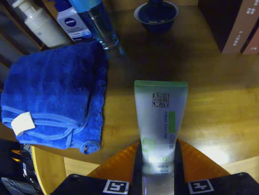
closest to cam between point (149, 165) and point (77, 68)?
A. point (149, 165)
B. point (77, 68)
A
How much distance separates the camera from the folded blue towel located at (55, 94)?
A. 17.6 cm
B. 10.0 cm
A
Compared with point (225, 150), is point (203, 64) closer to the camera?
A. No
B. Yes
A
Depth reading at point (111, 29)?
A. 10.4 cm
B. 22.2 cm
B
Please report the distance between the lens and point (76, 155).
A. 4.8 cm
B. 10.0 cm
C. 20.6 cm
C
Range to point (94, 129)?
A. 31.8 cm
B. 19.1 cm
C. 53.0 cm
B
In the actual world, point (77, 68) is how far from the folded blue towel located at (55, 94)?
A. 16.8 cm
B. 31.0 cm
C. 9.2 cm
D. 5.0 cm
D
